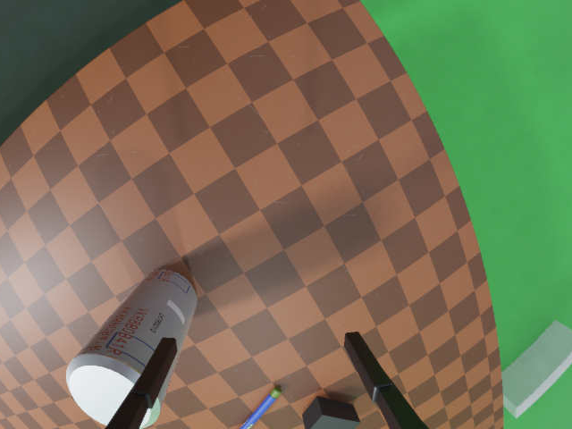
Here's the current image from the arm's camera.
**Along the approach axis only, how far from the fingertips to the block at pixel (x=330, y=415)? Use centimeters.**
11.0 cm

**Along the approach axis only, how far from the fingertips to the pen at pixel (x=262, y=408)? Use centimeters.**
12.7 cm

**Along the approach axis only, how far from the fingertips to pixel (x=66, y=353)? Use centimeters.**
12.8 cm

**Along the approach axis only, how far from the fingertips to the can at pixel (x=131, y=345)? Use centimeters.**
1.2 cm

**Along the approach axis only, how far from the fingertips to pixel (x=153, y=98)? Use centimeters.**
12.0 cm

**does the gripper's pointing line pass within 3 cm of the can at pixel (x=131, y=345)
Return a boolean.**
false

